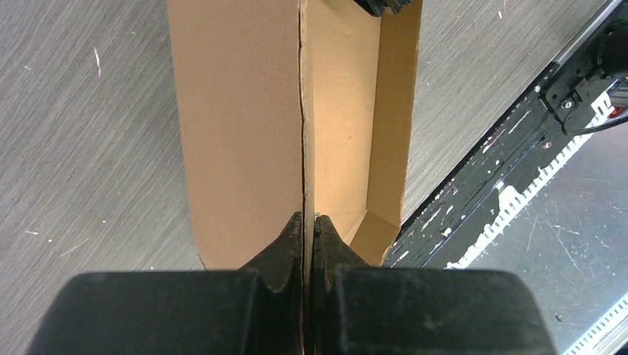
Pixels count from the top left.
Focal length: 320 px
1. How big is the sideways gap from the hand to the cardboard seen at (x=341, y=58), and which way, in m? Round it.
Right by 0.03 m.
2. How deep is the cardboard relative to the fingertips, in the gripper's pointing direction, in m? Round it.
~0.22 m.
